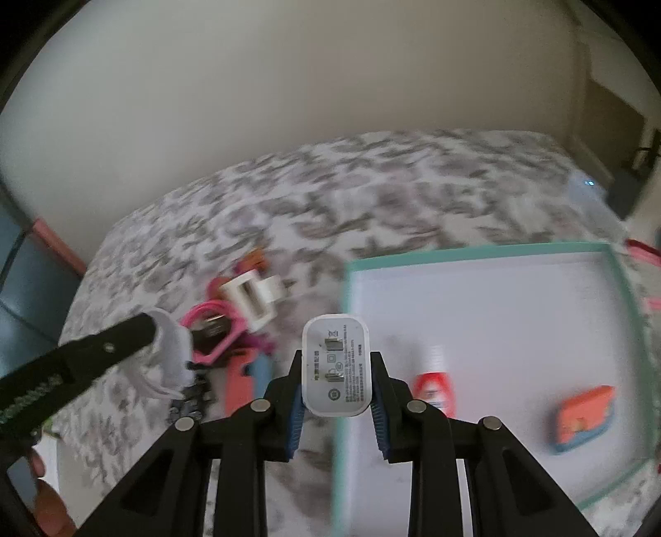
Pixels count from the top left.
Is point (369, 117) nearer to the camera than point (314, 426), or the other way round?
Point (314, 426) is closest.
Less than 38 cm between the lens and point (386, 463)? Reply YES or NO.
YES
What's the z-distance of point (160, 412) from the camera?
The depth is 22.2 cm.
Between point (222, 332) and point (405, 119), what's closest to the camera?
Point (222, 332), by the look of it.
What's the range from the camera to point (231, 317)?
Roughly 19.9 cm.
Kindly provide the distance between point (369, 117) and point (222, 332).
Estimated: 43.8 cm.
